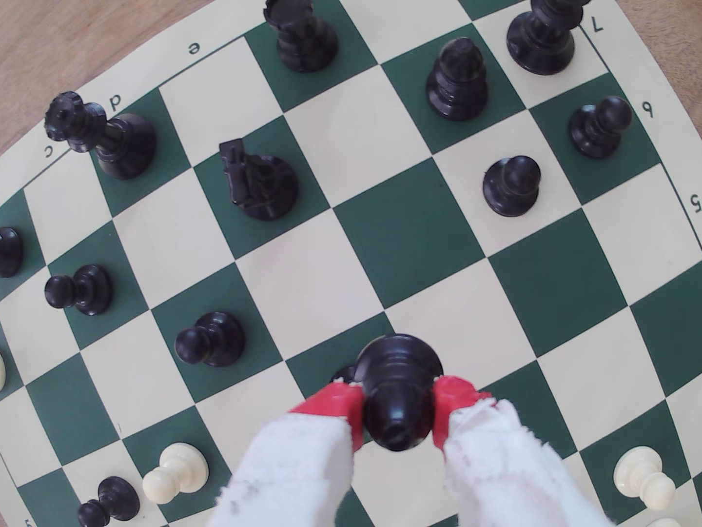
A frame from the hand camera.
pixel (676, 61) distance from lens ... 0.19 meters.
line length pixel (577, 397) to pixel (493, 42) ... 0.13 meters.
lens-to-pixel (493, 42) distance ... 0.19 meters.
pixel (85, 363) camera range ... 0.21 meters.
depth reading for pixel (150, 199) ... 0.20 meters.
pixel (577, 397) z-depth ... 0.18 meters.
